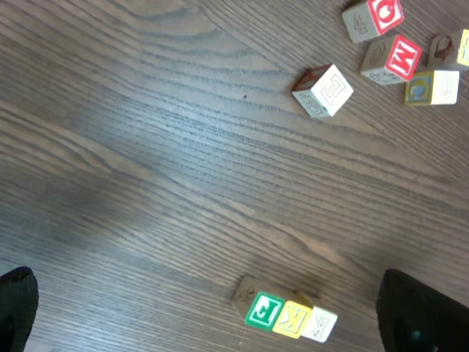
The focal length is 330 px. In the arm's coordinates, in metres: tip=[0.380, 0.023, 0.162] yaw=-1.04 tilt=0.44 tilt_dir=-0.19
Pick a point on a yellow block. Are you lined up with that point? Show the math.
Yellow block: pixel (292, 321)
Where the gripper would land: (136, 187)
Offset right in the picture ≈ 0.128 m
Offset up in the picture ≈ -0.118 m
Picture right, in the arm's axes = (cos(yaw), sin(yaw)) = (cos(-1.04), sin(-1.04)) = (0.506, -0.862)
Picture up, in the arm's axes = (-sin(yaw), cos(yaw)) = (0.862, 0.506)
Move = offset right · picture right + offset up · picture up = 0.128 · (0.506, -0.862) + (-0.118) · (0.862, 0.506) = (-0.037, -0.170) m
New position = tip + move = (0.380, 0.023) + (-0.037, -0.170) = (0.343, -0.147) m
Distance to move = √((-0.037)² + (-0.170)²) = 0.174 m
Lined up (within 0.02 m)? 0.174 ≥ 0.02, so no
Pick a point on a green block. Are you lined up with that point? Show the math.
Green block: pixel (267, 305)
Where the gripper would land: (136, 187)
Offset right in the picture ≈ 0.103 m
Offset up in the picture ≈ -0.099 m
Picture right, in the arm's axes = (cos(yaw), sin(yaw)) = (cos(-1.04), sin(-1.04)) = (0.506, -0.862)
Picture up, in the arm's axes = (-sin(yaw), cos(yaw)) = (0.862, 0.506)
Move = offset right · picture right + offset up · picture up = 0.103 · (0.506, -0.862) + (-0.099) · (0.862, 0.506) = (-0.033, -0.139) m
New position = tip + move = (0.380, 0.023) + (-0.033, -0.139) = (0.347, -0.116) m
Distance to move = √((-0.033)² + (-0.139)²) = 0.143 m
Lined up (within 0.02 m)? 0.143 ≥ 0.02, so no
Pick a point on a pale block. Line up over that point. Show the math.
Pale block: pixel (323, 91)
Where the gripper would land: (136, 187)
Offset right in the picture ≈ 0.144 m
Offset up in the picture ≈ 0.077 m
Picture right, in the arm's axes = (cos(yaw), sin(yaw)) = (cos(-1.04), sin(-1.04)) = (0.506, -0.862)
Picture up, in the arm's axes = (-sin(yaw), cos(yaw)) = (0.862, 0.506)
Move = offset right · picture right + offset up · picture up = 0.144 · (0.506, -0.862) + 0.077 · (0.862, 0.506) = (0.139, -0.085) m
New position = tip + move = (0.380, 0.023) + (0.139, -0.085) = (0.519, -0.062) m
Distance to move = √(0.139² + (-0.085)²) = 0.163 m
Already lined up (within 0.02 m)? 0.163 ≥ 0.02, so no
